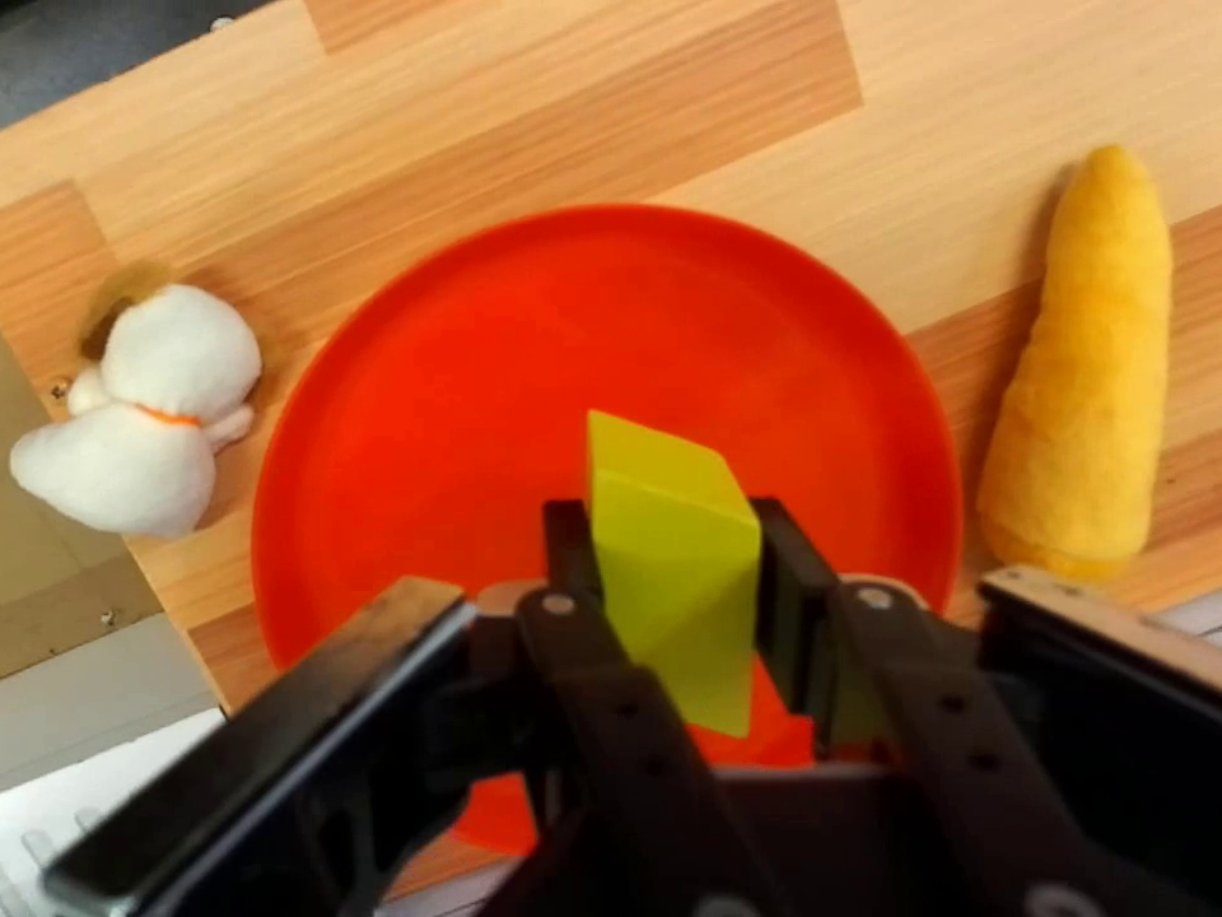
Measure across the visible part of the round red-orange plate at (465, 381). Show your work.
Actual size ≈ 16.6 cm
Edges: (268, 452), (933, 392)
Size in the image = √((933 - 268)² + (452 - 392)²) = 668 px
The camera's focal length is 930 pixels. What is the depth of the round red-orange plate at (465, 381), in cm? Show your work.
Distance from the camera = focal length × actual size / size in the image = 930 × 16.6 / 668 = 23.1 cm
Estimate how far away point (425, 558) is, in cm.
26.2
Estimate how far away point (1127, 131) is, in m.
0.237
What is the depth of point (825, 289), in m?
0.225
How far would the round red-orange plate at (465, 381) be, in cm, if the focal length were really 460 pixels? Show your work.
Distance from the camera = focal length × actual size / size in the image = 460 × 16.6 / 668 = 11.4 cm
